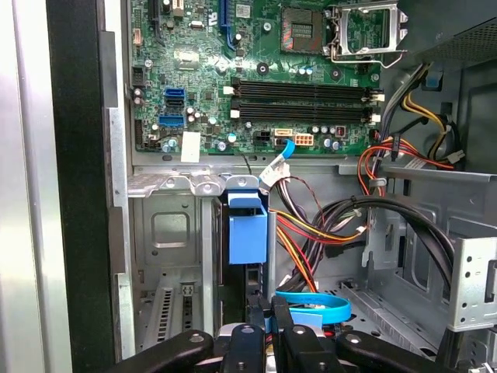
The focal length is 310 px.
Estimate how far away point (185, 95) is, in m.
0.281
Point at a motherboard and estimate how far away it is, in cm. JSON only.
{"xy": [238, 73], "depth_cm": 28.9}
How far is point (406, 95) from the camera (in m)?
0.304
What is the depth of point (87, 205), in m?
0.132
